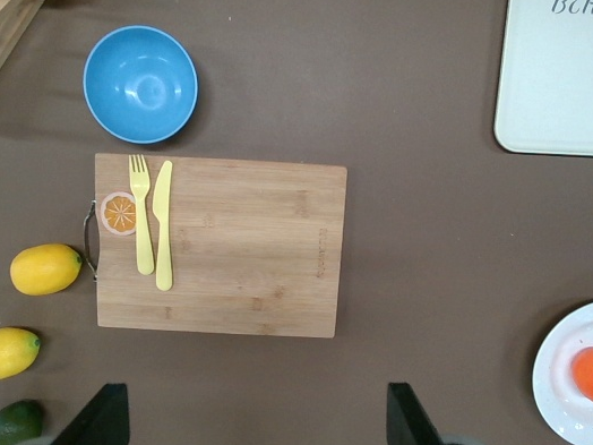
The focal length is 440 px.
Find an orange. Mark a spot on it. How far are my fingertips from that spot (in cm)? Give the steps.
Where the fingertips would meet: pixel (259, 392), depth ≈ 16.4 cm
Orange: pixel (118, 205), depth ≈ 57.6 cm
Forward = object depth − fingertip depth = 57.6 − 16.4 = 41.2 cm
Right of the fingertips ≈ -21.1 cm
Down from the fingertips ≈ -9.0 cm
Distance = √(forward² + right² + down²) = √(41.2² + (-21.1)² + (-9.0)²) = 47.2 cm
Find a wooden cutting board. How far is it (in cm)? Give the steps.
Position in the image: (256, 227)
Edges: (100, 239), (341, 252)
Apparent span = √((341 − 100)² + (252 − 239)²) = 241 px
Physical span ≈ 32.4 cm
Depth = focal length × physical span ÷ apparent span = 440 × 32.4 ÷ 241 = 59.2 cm
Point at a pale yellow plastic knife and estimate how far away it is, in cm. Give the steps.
Position in the image: (161, 199)
Edges: (162, 163), (162, 290)
Apparent span = 290 − 163 = 127 px
Physical span ≈ 17.0 cm
Depth = focal length × physical span ÷ apparent span = 440 × 17.0 ÷ 127 = 58.9 cm
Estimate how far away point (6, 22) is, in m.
0.530
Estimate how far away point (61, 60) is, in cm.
56.1
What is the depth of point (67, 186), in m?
0.585
